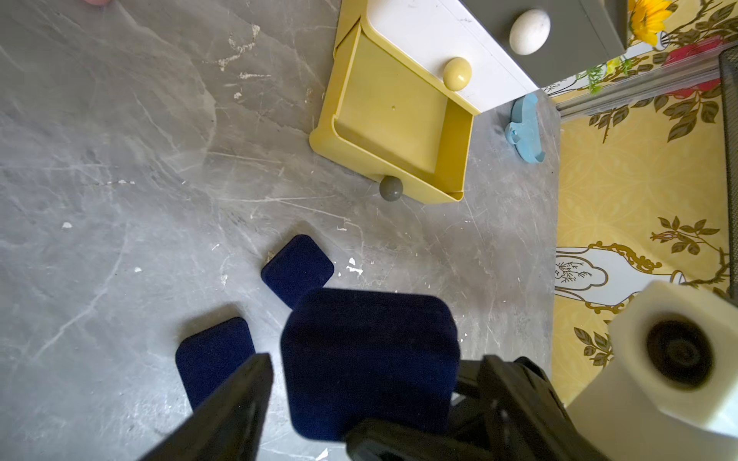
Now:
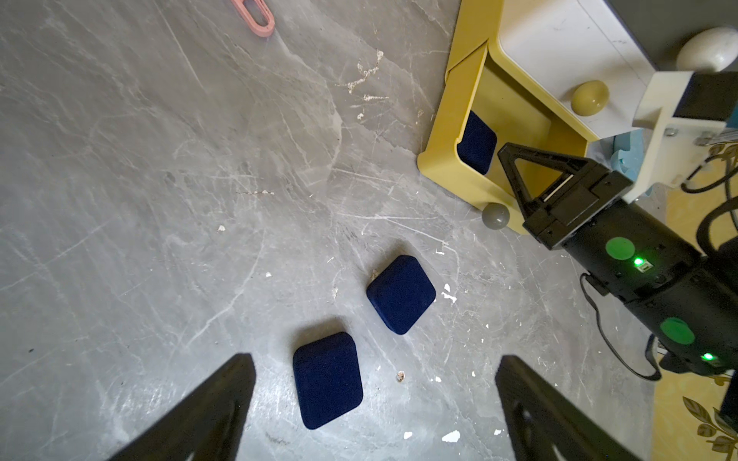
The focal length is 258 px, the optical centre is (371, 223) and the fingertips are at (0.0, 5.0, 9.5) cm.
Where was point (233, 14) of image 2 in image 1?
out of view
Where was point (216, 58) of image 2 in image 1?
[32, 30]
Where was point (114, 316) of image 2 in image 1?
out of view
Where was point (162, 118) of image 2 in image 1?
out of view
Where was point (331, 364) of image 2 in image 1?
[220, 349]
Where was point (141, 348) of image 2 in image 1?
out of view
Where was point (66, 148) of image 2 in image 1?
out of view
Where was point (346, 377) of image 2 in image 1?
[239, 360]
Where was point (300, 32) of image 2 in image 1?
[149, 2]
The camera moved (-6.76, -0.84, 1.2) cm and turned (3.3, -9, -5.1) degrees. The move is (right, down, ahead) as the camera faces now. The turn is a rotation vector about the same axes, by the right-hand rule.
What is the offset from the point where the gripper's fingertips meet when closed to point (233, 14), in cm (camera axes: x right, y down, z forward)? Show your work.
In image 1: out of view, so can't triangulate
Depth by eye ≈ 21.4 cm
Right of the camera ≈ -11.5 cm
Down from the camera ≈ -16.3 cm
From the fingertips = (right, down, depth) - fingertips = (-11.5, -16.3, 21.4) - (0.0, 5.0, 9.5) = (-11.5, -21.3, 11.9) cm
Would the fingertips close on that exact spot? no
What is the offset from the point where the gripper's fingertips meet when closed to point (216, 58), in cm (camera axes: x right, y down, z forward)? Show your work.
In image 1: (32, 30)
Lens distortion: small
With the camera's turn undone = (32, 30) rotated by (-3.3, 9, 5.1) degrees = (147, 58)
Shift in x = 147 - 216 = -69 px
Pixels from centre = 147 - 371 = -224 px
Depth = (focal length × move right - pixels from centre × move ahead) / shift = (258 × (-6.76) - (-224) × 1.2) / (-69) = (-1744.08 - (-268.8)) / (-69) = -1475.28 / (-69) = 21.4 cm
Right of the camera ≈ -12.9 cm
Down from the camera ≈ -12.9 cm
From the fingertips = (right, down, depth) - fingertips = (-12.9, -12.9, 21.4) - (0.0, 5.0, 9.5) = (-12.9, -17.9, 11.9) cm
Would the fingertips close on that exact spot? no
